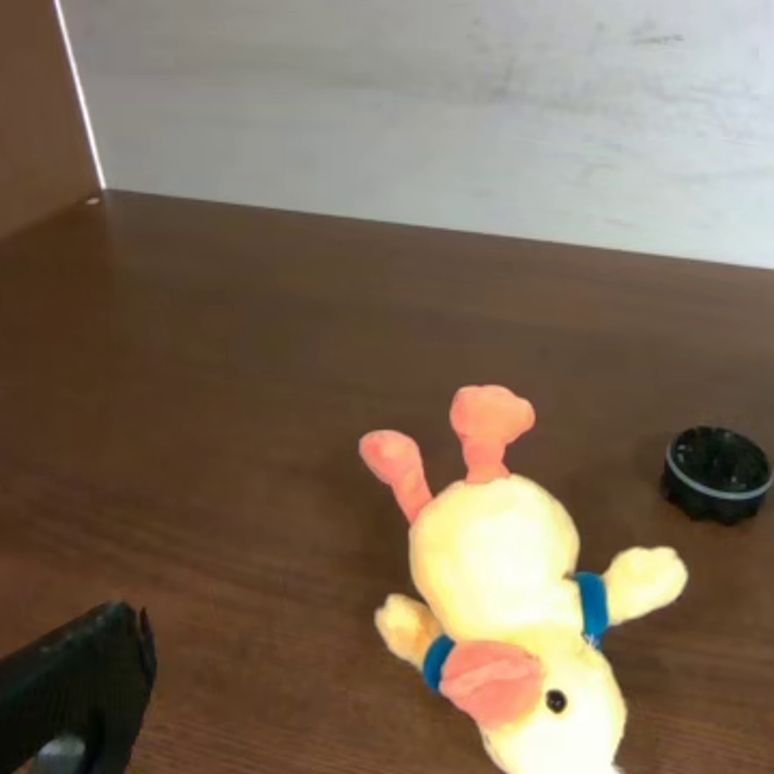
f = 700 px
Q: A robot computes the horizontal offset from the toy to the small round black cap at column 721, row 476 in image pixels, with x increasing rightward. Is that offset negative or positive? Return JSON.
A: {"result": "positive"}
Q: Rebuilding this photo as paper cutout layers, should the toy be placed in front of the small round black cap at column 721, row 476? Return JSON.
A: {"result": "yes"}
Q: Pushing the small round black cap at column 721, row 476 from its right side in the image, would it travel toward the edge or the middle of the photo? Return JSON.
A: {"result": "the middle"}
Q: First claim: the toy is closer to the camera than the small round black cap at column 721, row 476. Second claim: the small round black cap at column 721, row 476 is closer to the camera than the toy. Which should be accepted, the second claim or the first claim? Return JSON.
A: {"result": "the first claim"}
